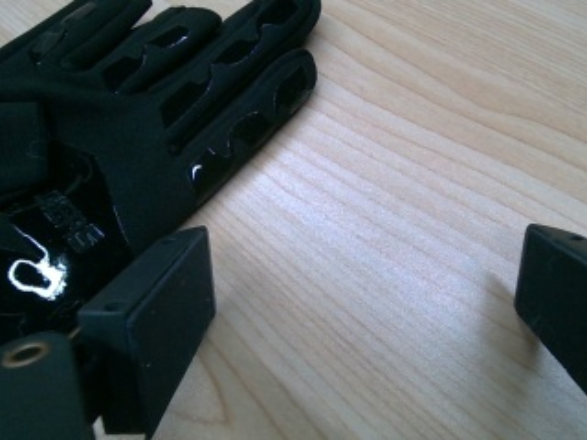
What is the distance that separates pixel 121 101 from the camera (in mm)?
126

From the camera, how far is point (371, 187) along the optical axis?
0.121m

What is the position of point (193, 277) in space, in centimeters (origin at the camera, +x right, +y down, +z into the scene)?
(-2.0, 1.1, 8.1)

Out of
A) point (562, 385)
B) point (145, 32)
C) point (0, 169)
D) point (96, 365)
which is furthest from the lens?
point (145, 32)

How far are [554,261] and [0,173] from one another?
0.137 metres

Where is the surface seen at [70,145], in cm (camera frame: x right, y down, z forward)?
(-6.4, -2.1, 12.1)

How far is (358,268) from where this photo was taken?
109 mm

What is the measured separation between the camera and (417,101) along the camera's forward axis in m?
0.136

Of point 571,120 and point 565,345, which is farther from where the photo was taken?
point 571,120

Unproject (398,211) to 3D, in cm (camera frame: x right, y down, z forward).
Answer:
(3.1, -0.2, 11.6)

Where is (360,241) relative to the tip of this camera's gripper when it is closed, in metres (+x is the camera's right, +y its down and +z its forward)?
(0.000, 0.000, 0.002)

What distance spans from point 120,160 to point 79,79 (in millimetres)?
35

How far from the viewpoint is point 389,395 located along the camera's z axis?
94 millimetres

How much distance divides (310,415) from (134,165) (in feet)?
0.266

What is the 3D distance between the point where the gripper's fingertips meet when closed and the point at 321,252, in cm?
1.1

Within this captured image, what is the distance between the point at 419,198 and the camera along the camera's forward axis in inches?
4.64

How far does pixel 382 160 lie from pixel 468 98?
42 mm

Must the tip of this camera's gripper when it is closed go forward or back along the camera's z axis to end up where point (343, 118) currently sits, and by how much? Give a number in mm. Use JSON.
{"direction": "forward", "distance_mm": 24}

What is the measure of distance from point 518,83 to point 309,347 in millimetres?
118

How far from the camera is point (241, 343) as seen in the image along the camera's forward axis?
0.335ft

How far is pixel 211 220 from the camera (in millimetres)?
120

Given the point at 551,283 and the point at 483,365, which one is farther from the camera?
the point at 483,365

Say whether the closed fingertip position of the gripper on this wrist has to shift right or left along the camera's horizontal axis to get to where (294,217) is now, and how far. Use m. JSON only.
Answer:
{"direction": "left", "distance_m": 0.019}

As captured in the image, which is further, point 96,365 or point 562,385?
point 562,385

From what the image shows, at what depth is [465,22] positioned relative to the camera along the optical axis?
0.154 metres

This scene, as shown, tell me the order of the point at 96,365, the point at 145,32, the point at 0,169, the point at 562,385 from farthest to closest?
1. the point at 145,32
2. the point at 0,169
3. the point at 562,385
4. the point at 96,365

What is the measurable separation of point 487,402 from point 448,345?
15 mm
